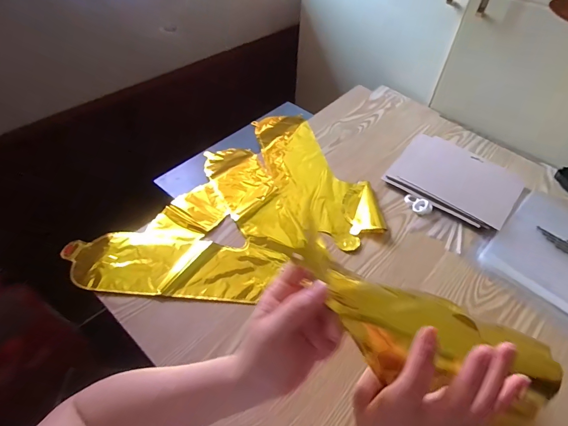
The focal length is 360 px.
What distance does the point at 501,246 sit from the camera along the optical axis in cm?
62.0

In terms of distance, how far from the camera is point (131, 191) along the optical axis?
3.719 feet

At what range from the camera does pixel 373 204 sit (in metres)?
0.658

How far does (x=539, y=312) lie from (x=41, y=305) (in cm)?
123.6

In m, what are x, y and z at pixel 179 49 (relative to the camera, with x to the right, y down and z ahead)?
(-0.332, -0.517, 1.145)

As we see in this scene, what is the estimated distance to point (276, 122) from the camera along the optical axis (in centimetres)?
85.7

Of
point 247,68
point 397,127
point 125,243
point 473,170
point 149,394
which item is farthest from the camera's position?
point 247,68

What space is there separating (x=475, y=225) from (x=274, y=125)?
0.472 meters

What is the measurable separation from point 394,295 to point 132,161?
38.46 inches

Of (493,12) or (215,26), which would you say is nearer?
(493,12)

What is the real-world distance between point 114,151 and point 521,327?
1000 millimetres

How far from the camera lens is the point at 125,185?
1.099 meters

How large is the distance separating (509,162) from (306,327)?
2.322 feet

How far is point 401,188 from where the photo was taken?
0.697m

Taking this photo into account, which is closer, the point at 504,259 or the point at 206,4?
the point at 504,259

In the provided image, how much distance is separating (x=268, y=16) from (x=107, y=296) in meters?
1.123

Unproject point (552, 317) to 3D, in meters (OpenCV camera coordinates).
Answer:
(0.403, 0.157, 0.544)

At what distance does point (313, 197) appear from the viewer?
26.94 inches

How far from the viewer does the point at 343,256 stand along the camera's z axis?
1.955 feet

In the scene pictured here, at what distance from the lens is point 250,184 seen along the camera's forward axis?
27.50 inches

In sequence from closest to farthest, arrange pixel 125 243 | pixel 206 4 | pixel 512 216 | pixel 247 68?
pixel 125 243 → pixel 512 216 → pixel 206 4 → pixel 247 68

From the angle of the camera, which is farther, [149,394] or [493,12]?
[493,12]

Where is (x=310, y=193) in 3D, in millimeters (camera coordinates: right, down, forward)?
(51, -37, 691)
